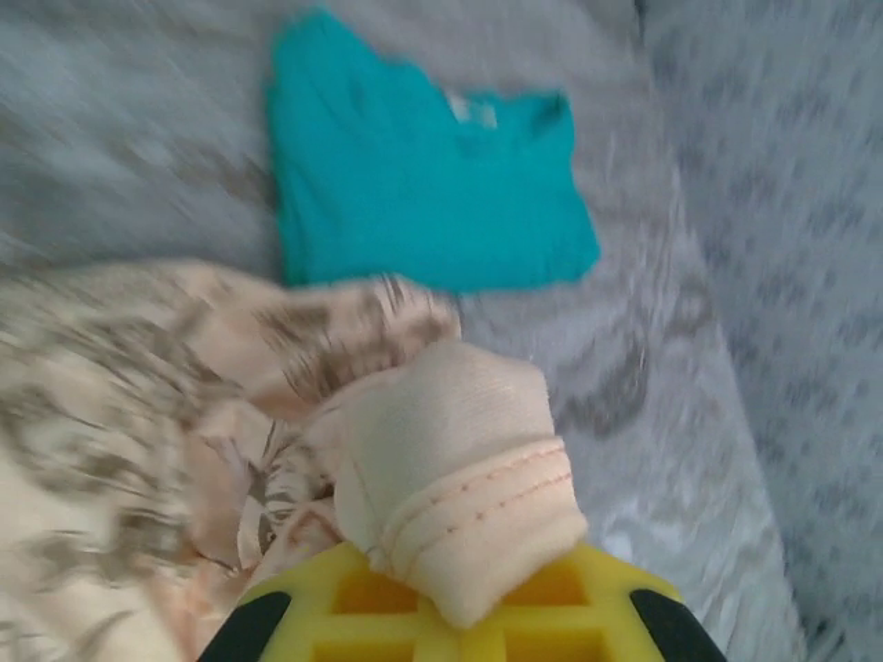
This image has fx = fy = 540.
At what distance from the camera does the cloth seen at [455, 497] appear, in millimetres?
Approximately 63 millimetres.

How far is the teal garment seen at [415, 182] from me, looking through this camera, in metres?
0.316 metres or so.

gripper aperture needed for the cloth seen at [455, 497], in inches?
Probably around 1.2 inches.

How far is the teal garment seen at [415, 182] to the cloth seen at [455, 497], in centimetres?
About 27.5 centimetres.

